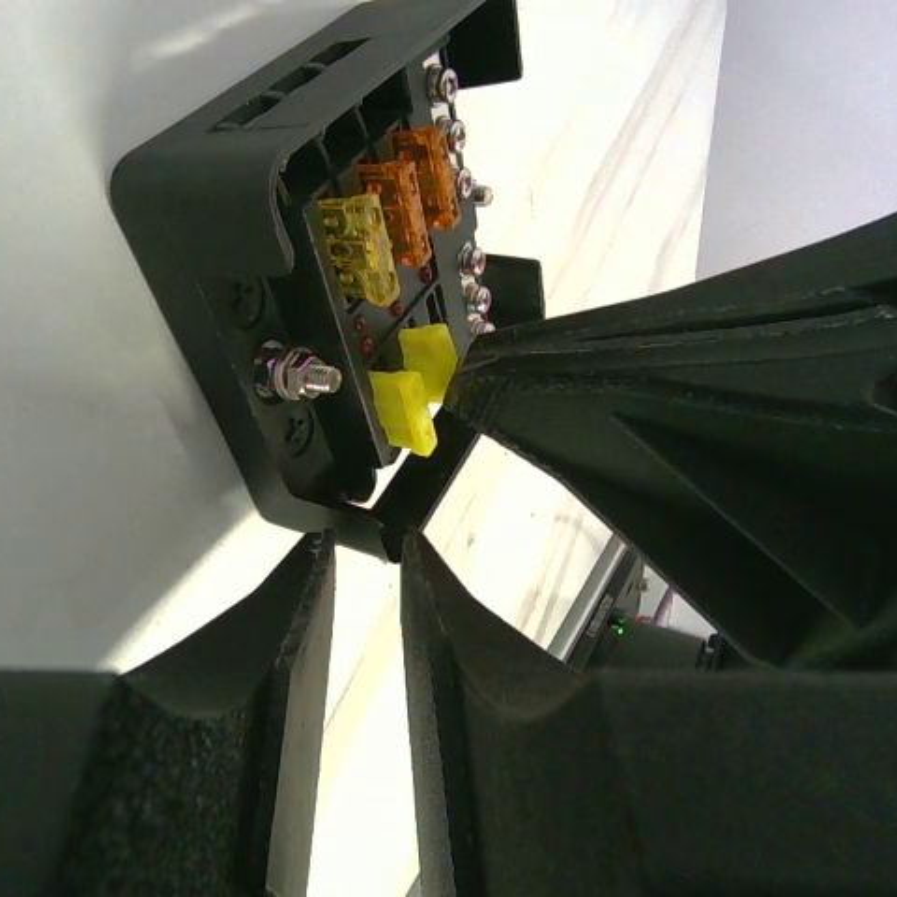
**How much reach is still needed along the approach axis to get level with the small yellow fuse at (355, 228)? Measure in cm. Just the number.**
1.9

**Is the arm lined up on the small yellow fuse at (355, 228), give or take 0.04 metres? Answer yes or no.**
No.

